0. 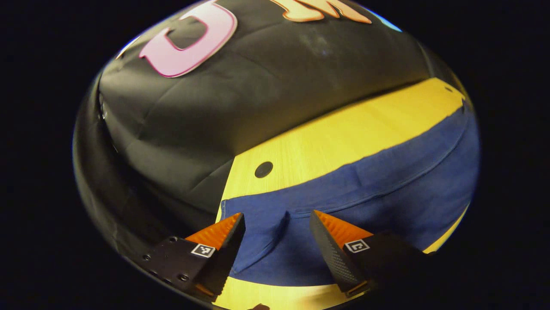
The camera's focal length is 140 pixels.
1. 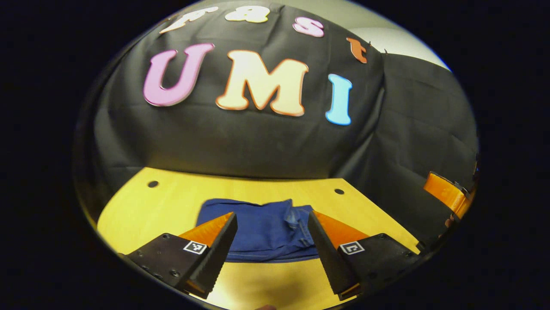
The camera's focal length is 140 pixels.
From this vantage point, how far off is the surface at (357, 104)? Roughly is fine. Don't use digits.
Fifty-eight centimetres.
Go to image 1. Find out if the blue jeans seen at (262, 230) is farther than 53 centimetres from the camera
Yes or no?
No.
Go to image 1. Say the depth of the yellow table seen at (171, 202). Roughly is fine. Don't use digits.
Thirty-seven centimetres.
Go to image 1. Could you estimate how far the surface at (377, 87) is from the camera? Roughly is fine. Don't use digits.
Fifty-six centimetres.
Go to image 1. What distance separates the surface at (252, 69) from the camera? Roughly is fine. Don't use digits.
Forty centimetres.
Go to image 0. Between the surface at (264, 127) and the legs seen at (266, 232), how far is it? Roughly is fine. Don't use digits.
Twenty-nine centimetres.
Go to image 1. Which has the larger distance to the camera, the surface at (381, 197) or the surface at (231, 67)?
The surface at (381, 197).
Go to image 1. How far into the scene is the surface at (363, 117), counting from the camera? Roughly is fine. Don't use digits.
Sixty-three centimetres.
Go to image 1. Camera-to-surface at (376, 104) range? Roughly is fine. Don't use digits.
Sixty-one centimetres.
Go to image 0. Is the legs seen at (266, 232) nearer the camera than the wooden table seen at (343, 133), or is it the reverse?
The legs.
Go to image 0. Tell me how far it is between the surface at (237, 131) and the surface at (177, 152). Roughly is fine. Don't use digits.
Twenty-four centimetres.
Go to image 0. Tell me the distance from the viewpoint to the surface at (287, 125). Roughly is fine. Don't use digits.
Thirty-seven centimetres.
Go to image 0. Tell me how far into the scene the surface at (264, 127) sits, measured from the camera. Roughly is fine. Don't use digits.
Thirty-seven centimetres.
